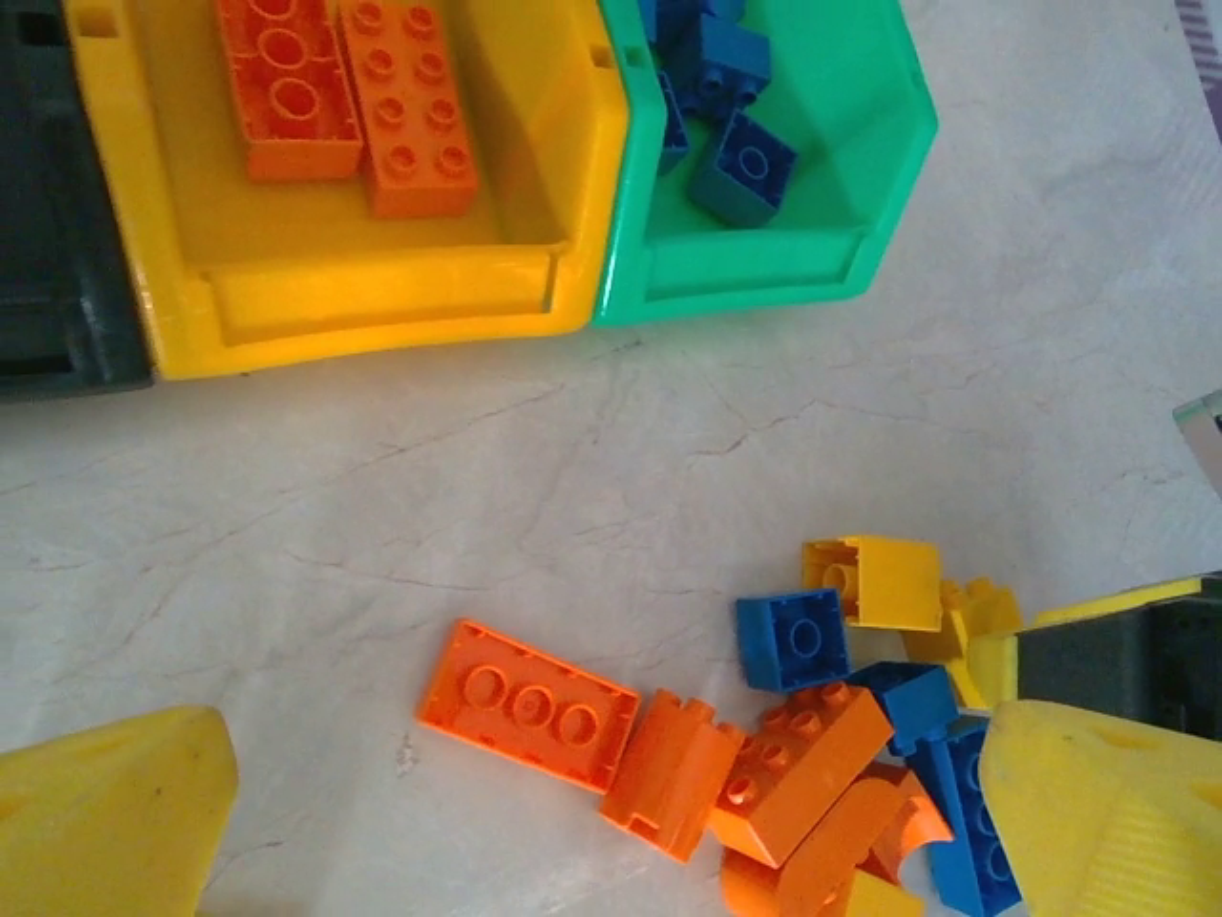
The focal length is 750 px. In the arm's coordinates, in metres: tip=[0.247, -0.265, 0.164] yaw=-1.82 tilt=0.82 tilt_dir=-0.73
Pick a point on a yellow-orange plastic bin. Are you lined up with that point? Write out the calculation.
Yellow-orange plastic bin: pixel (382, 306)
Where the gripper would land if lowered vertically: (385, 691)
Error right in the picture ~ -0.014 m
Error up in the picture ~ 0.101 m
Picture right, in the arm's axes = (cos(yaw), sin(yaw)) = (cos(-1.82), sin(-1.82)) = (-0.247, -0.969)
Picture up, in the arm's axes = (-sin(yaw), cos(yaw)) = (0.969, -0.247)
Move = error right * picture right + error up * picture up = -0.014 * (-0.247, -0.969) + 0.101 * (0.969, -0.247) = (0.101, -0.011) m
Goal = tip + move = (0.247, -0.265) + (0.101, -0.011) = (0.348, -0.276) m
Length of the move = sqrt(0.101**2 + (-0.011)**2) = 0.102 m
Lined up (within 0.02 m)? 0.102 >= 0.02, so no
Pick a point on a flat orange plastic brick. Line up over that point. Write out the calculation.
Flat orange plastic brick: pixel (526, 702)
Where the gripper would land if lowered vertically: (385, 691)
Error right in the picture ~ 0.040 m
Error up in the picture ~ -0.003 m
Picture right, in the arm's axes = (cos(yaw), sin(yaw)) = (cos(-1.82), sin(-1.82)) = (-0.247, -0.969)
Picture up, in the arm's axes = (-sin(yaw), cos(yaw)) = (0.969, -0.247)
Move = error right * picture right + error up * picture up = 0.040 * (-0.247, -0.969) + (-0.003) * (0.969, -0.247) = (-0.013, -0.038) m
Goal = tip + move = (0.247, -0.265) + (-0.013, -0.038) = (0.234, -0.303) m
Length of the move = sqrt((-0.013)**2 + (-0.038)**2) = 0.040 m
Lined up already (within 0.02 m)? 0.040 >= 0.02, so no
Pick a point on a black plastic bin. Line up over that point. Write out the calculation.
Black plastic bin: pixel (58, 287)
Where the gripper would land if lowered vertically: (385, 691)
Error right in the picture ~ -0.085 m
Error up in the picture ~ 0.089 m
Picture right, in the arm's axes = (cos(yaw), sin(yaw)) = (cos(-1.82), sin(-1.82)) = (-0.247, -0.969)
Picture up, in the arm's axes = (-sin(yaw), cos(yaw)) = (0.969, -0.247)
Move = error right * picture right + error up * picture up = -0.085 * (-0.247, -0.969) + 0.089 * (0.969, -0.247) = (0.107, 0.060) m
Goal = tip + move = (0.247, -0.265) + (0.107, 0.060) = (0.354, -0.205) m
Length of the move = sqrt(0.107**2 + 0.060**2) = 0.123 m
Lined up already (within 0.02 m)? 0.123 >= 0.02, so no
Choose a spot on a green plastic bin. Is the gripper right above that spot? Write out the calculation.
Green plastic bin: pixel (764, 287)
Where the gripper would land if lowered vertically: (385, 691)
Error right in the picture ~ 0.114 m
Error up in the picture ~ 0.134 m
Picture right, in the arm's axes = (cos(yaw), sin(yaw)) = (cos(-1.82), sin(-1.82)) = (-0.247, -0.969)
Picture up, in the arm's axes = (-sin(yaw), cos(yaw)) = (0.969, -0.247)
Move = error right * picture right + error up * picture up = 0.114 * (-0.247, -0.969) + 0.134 * (0.969, -0.247) = (0.102, -0.144) m
Goal = tip + move = (0.247, -0.265) + (0.102, -0.144) = (0.349, -0.409) m
Length of the move = sqrt(0.102**2 + (-0.144)**2) = 0.176 m
Lined up (within 0.02 m)? 0.176 >= 0.02, so no
